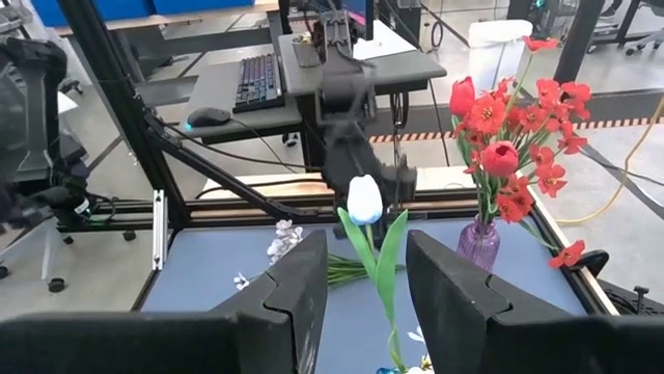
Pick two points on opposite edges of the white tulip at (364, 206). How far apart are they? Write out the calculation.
Physical size ≈ 6.2 cm
Endpoints: (359, 176), (367, 225)
Size in pixels = √((367 − 359)² + (225 − 176)²) = 50 px
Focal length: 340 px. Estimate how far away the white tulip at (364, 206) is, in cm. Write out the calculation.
Depth = focal length × physical size / size in pixels = 340 × 6.2 / 50 = 42.2 cm
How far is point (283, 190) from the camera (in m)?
0.777
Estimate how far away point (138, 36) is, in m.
2.486
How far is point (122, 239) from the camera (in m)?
1.884
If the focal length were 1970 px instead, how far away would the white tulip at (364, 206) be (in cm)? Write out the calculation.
Depth = focal length × physical size / size in pixels = 1970 × 6.2 / 50 = 244.3 cm
